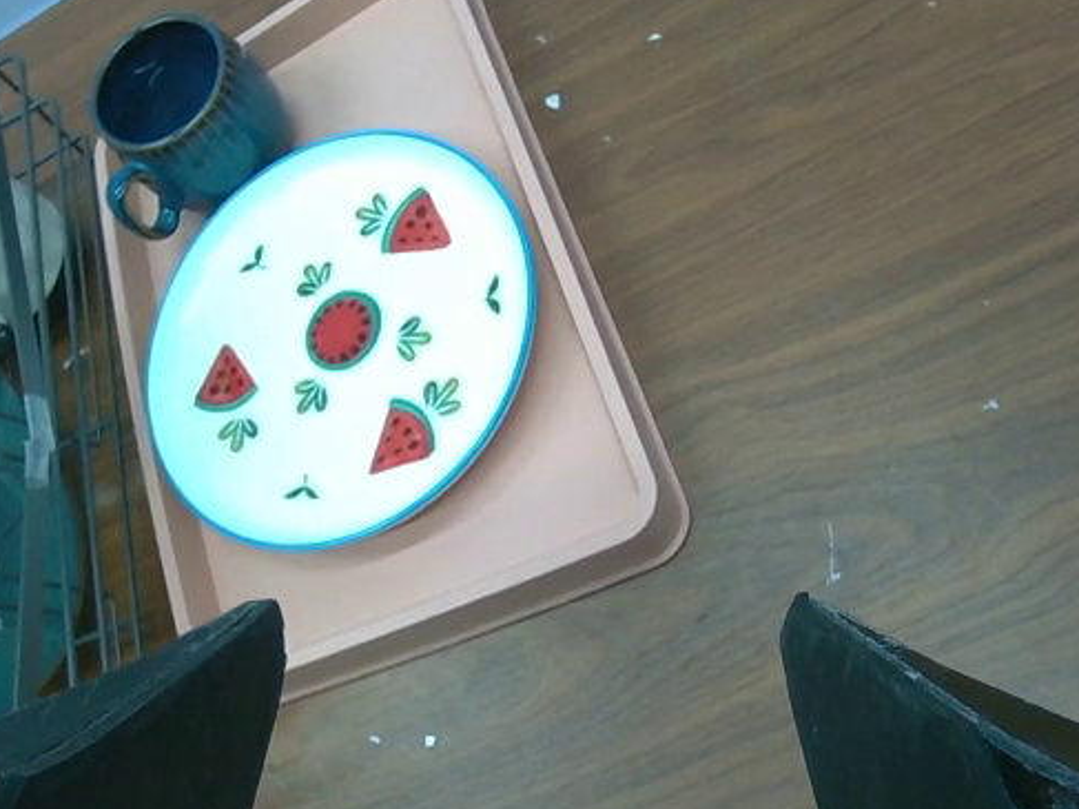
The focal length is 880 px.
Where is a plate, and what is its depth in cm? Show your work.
Position in the image: (340, 340)
Edges: (221, 528), (462, 153)
Size in the image = sqrt((462 - 221)**2 + (528 - 153)**2) = 446 px
True size ~ 20.3 cm
Depth = focal length * true size / size in the image = 880 * 20.3 / 446 = 40.1 cm
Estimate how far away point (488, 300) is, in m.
0.382
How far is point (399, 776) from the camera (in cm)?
38.2
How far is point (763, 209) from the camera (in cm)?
38.1
